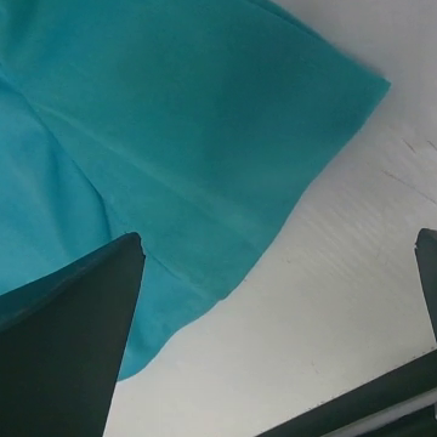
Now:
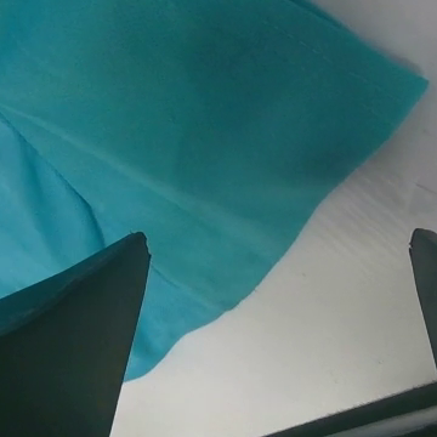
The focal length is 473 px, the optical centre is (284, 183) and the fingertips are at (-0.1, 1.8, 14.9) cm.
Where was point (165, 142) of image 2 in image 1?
[178, 137]
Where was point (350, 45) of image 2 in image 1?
[328, 53]
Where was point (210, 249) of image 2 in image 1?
[208, 238]
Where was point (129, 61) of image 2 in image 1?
[152, 66]
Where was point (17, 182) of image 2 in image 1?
[38, 178]
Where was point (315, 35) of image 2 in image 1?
[301, 46]
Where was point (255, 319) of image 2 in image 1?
[246, 308]
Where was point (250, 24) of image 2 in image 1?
[252, 37]
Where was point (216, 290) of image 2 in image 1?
[211, 280]
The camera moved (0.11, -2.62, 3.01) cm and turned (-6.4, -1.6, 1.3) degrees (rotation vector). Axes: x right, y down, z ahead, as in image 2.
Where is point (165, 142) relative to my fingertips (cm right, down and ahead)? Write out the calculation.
Match in image 1: (178, 137)
Lens distortion: small
Corrected for the turn = (178, 137) rotated by (6.4, 1.6, -1.3) degrees = (188, 86)
Disparity in y = 86 − 142 = -56 px
Pixels from centre = 86 − 183 = -97 px
Depth = (focal length × move down − pixels from centre × move ahead) ÷ disparity = (473 × (-2.62) − (-97) × 3.01) ÷ (-56) = (-1239.26 − (-291.97)) ÷ (-56) = -947.29 ÷ (-56) = 16.9 cm
Right of the camera = (x − centre x) × depth ÷ focal length = (165 − 284) × 16.9 ÷ 473 = -4.3 cm
Down from the camera = (y − centre y) × depth ÷ focal length = (142 − 183) × 16.9 ÷ 473 = -1.5 cm
From the fingertips = (right, down, depth) − fingertips = (-4.3, -1.5, 16.9) − (-0.1, 1.8, 14.9) = (-4.2, -3.3, 2.0) cm
Between the fingers? no
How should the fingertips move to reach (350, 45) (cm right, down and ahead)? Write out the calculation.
Match in image 1: (328, 53)
Lens distortion: small
Corrected for the turn = (328, 53) rotated by (6.4, 1.6, -1.3) degrees = (340, -8)
Disparity in y = -8 − 45 = -53 px
Pixels from centre = -8 − 183 = -191 px
Depth = (focal length × move down − pixels from centre × move ahead) ÷ disparity = (473 × (-2.62) − (-191) × 3.01) ÷ (-53) = (-1239.26 − (-574.91)) ÷ (-53) = -664.35 ÷ (-53) = 12.5 cm
Right of the camera = (x − centre x) × depth ÷ focal length = (350 − 284) × 12.5 ÷ 473 = 1.7 cm
Down from the camera = (y − centre y) × depth ÷ focal length = (45 − 183) × 12.5 ÷ 473 = -3.6 cm
From the fingertips = (right, down, depth) − fingertips = (1.7, -3.6, 12.5) − (-0.1, 1.8, 14.9) = (1.8, -5.4, -2.4) cm
Between the fingers? no
